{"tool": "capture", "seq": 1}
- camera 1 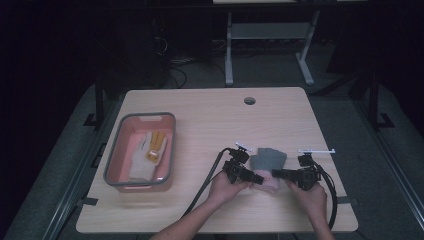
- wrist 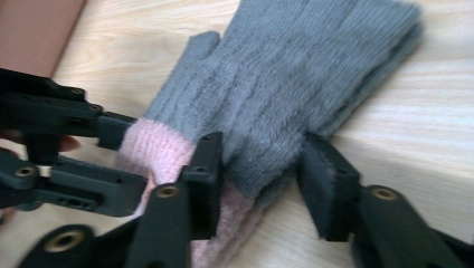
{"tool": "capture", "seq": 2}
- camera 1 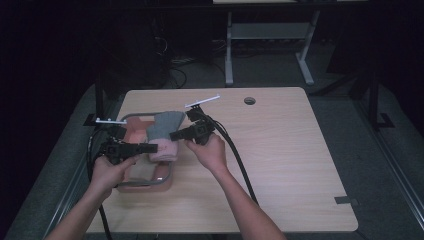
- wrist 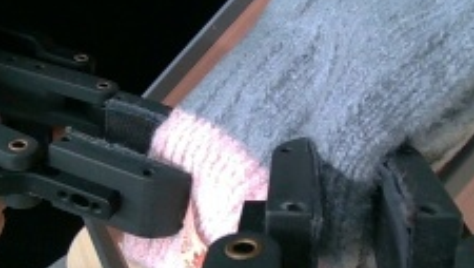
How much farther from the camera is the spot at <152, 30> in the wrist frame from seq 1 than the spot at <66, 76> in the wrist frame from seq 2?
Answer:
0.045 meters.
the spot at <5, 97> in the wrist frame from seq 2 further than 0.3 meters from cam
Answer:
No.
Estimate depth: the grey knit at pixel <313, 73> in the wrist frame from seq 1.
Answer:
0.092 meters.
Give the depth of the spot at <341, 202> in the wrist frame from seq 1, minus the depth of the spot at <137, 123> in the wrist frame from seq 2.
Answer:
-0.098 meters.
